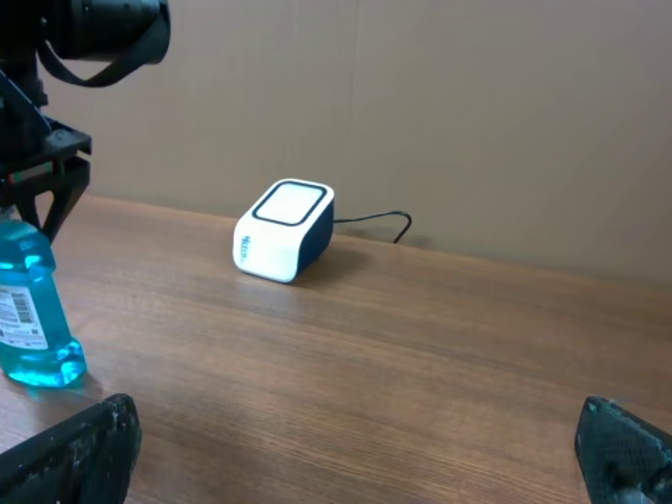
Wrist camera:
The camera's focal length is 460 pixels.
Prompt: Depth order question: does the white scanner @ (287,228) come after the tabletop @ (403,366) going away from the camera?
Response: yes

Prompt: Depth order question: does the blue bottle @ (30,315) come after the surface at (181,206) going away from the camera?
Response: no

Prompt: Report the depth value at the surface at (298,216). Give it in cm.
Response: 54.2cm

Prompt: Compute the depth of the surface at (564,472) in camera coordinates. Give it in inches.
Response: 12.0in

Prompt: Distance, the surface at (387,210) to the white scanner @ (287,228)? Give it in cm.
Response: 18.5cm

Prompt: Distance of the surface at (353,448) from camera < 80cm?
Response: yes

